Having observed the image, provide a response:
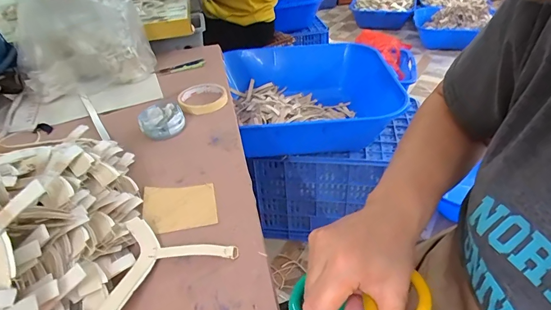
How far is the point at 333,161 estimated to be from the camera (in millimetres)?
1030

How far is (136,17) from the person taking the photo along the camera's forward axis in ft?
2.419

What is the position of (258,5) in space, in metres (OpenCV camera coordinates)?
(-0.061, -0.526, 1.230)

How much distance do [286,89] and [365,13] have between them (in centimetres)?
173.9

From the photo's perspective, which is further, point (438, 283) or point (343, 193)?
point (343, 193)

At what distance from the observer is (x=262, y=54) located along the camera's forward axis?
50.75 inches

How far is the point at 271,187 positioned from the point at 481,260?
0.897 m

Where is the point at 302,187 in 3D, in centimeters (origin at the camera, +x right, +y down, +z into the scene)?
(8.7, 10.2, 111.1)

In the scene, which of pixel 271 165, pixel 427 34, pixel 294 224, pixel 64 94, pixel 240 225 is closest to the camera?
pixel 240 225

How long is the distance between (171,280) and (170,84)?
530mm

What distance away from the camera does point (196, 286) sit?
13.89 inches

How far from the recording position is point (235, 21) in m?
1.204

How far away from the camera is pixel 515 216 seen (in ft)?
0.728

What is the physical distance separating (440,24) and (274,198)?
6.718 feet

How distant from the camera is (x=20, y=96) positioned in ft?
2.316

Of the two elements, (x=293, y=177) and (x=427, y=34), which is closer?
(x=293, y=177)

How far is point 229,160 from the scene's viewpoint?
516 millimetres

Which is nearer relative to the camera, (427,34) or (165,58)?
(165,58)

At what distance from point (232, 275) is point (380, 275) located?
6.59 inches

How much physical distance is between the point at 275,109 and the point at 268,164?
0.199 meters

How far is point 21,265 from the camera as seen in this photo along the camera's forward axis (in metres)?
0.289

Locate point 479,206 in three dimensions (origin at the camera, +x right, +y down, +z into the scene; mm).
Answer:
(149, 38, 254)

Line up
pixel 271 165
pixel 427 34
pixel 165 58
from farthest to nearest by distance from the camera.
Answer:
pixel 427 34 > pixel 271 165 > pixel 165 58
